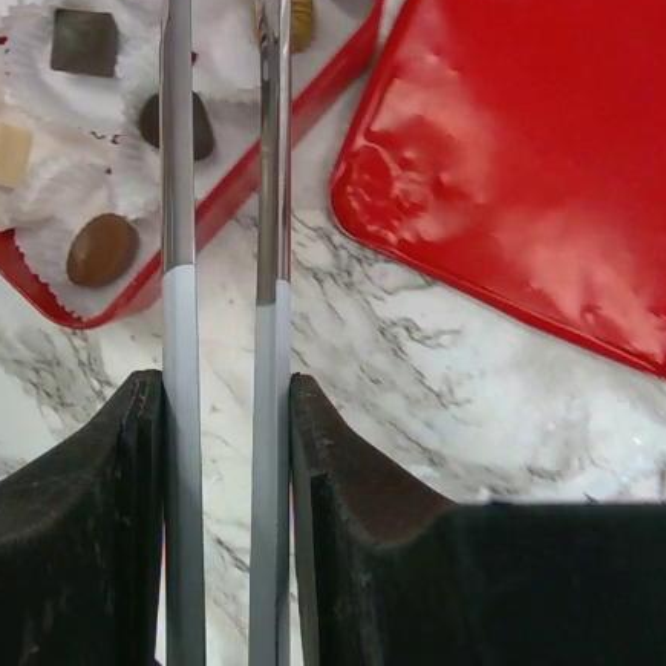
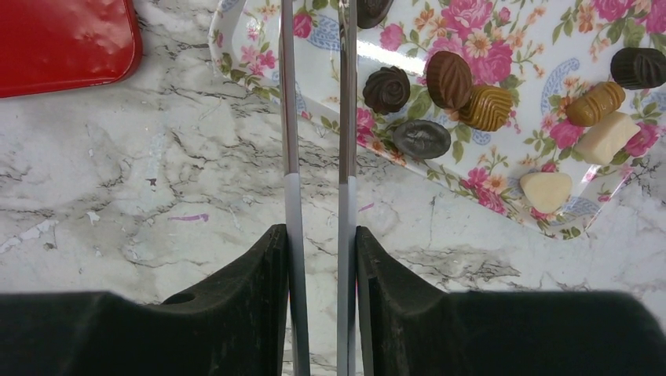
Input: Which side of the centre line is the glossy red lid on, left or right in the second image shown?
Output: left
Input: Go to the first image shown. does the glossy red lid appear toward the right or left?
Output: right
